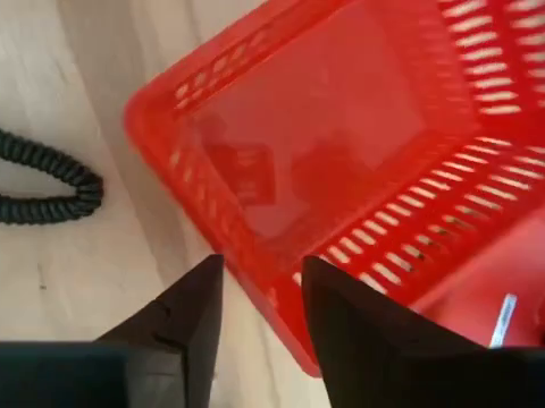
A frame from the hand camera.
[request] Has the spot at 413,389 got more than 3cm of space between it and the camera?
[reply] yes
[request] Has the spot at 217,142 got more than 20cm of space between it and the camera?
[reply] no
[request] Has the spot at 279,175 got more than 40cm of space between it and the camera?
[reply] no
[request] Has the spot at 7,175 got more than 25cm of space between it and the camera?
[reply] no
